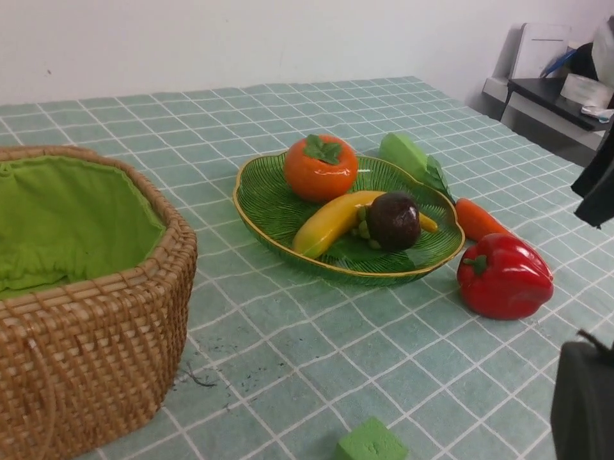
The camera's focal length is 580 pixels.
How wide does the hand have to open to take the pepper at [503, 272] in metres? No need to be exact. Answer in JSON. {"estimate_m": 0.09}
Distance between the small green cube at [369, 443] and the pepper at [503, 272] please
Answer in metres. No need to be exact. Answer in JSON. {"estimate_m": 0.24}
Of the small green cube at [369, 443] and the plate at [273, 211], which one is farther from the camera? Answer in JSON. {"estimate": "plate"}
